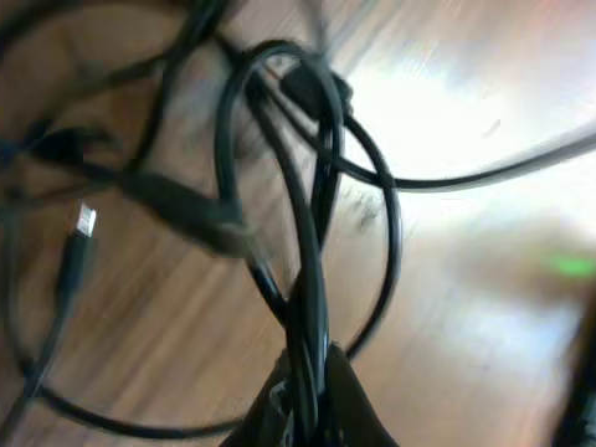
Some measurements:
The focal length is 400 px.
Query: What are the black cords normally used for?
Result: Carrying power or data
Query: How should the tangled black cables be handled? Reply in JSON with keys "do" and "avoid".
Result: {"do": "loosen the loops gently and free one cable at a time", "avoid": "pulling hard or bending them sharply"}
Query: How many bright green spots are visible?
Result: Just one
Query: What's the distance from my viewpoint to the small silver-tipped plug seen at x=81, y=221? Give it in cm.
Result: around 12.7 cm
